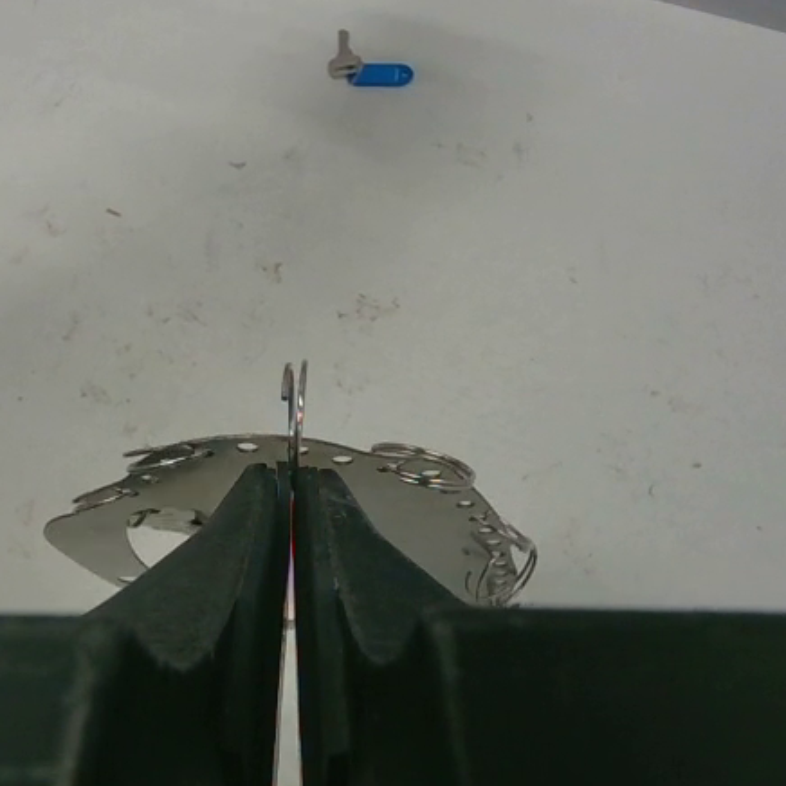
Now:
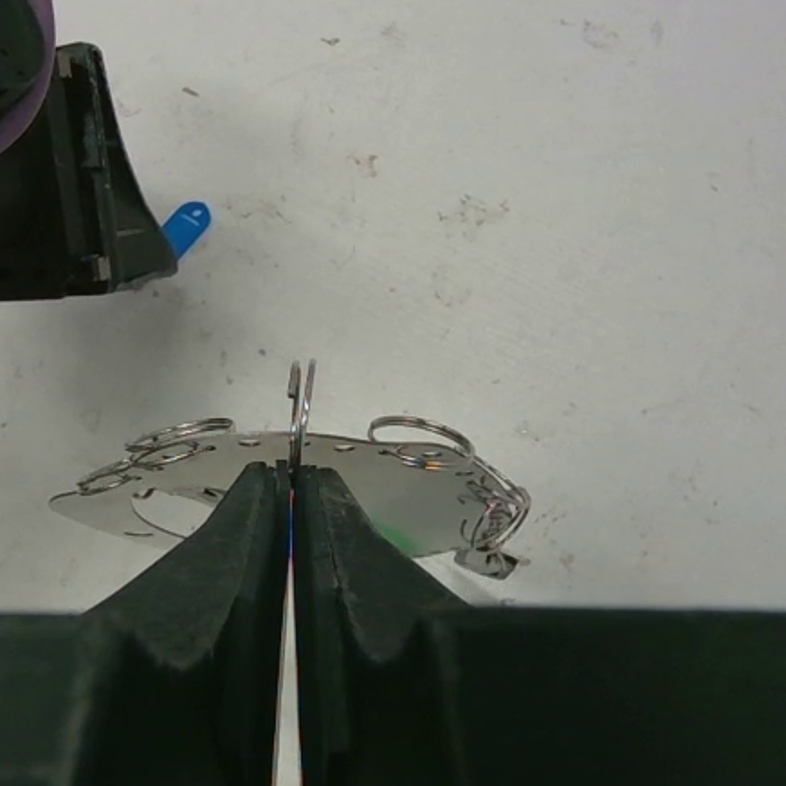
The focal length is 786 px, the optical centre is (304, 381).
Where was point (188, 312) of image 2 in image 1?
[114, 410]
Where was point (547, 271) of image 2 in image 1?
[434, 358]
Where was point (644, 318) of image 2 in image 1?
[520, 395]
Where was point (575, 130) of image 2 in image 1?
[454, 236]
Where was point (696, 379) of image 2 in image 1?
[568, 446]
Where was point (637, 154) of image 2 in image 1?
[507, 254]
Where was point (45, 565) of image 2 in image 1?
out of view
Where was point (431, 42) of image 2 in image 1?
[326, 164]
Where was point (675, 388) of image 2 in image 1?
[550, 455]
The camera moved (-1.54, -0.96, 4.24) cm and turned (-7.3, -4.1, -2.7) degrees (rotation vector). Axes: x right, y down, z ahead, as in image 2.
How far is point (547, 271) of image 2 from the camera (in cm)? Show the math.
In image 1: (434, 358)
Lens distortion: small
Without the rotation = (434, 358) rotated by (7.3, 4.1, 2.7) degrees = (498, 263)
Shift in x = 498 - 547 = -49 px
Pixels from centre = 498 - 304 = 194 px
Depth = (focal length · move right - pixels from centre · move ahead) / shift = (786 · (-1.54) - 194 · 4.24) / (-49) = (-1210.44 - 822.56) / (-49) = -2033 / (-49) = 41.5 cm
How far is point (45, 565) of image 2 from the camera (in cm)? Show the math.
In image 1: out of view, so can't triangulate
Depth by eye ≈ 38.4 cm
